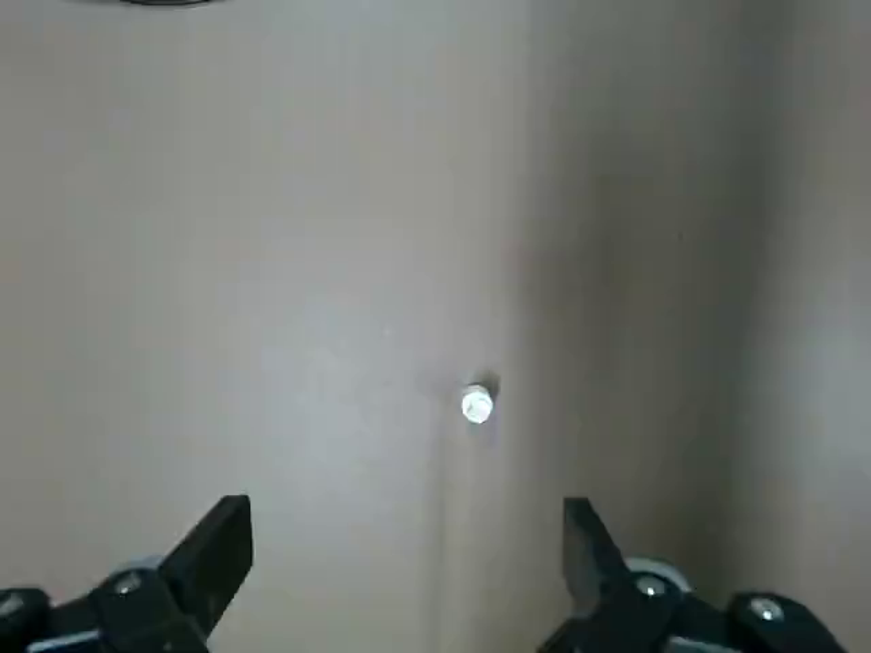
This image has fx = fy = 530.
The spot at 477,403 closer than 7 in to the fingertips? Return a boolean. false
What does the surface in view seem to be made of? Possibly smooth metal or a laminate
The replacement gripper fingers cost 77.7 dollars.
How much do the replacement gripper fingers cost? 77.7 dollars
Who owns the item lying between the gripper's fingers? The photo can't show who owns it.
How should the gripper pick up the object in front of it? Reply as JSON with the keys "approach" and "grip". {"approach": "centre the fingers over it and move in slowly", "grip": "close gently until both fingers touch it"}
